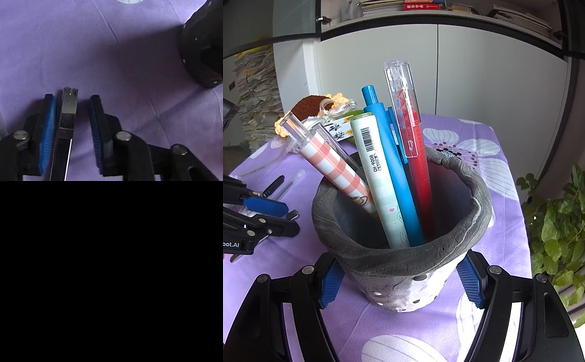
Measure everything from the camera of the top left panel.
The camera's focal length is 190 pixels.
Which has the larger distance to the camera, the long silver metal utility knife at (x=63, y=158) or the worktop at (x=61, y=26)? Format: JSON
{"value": "worktop"}

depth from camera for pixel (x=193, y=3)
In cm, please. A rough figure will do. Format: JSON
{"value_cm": 19}

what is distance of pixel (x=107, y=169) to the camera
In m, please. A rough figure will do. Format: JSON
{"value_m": 0.07}

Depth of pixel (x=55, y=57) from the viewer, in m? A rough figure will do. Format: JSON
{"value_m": 0.13}

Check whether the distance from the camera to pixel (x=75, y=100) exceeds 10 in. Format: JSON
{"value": false}

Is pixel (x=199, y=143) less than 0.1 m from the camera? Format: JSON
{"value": false}

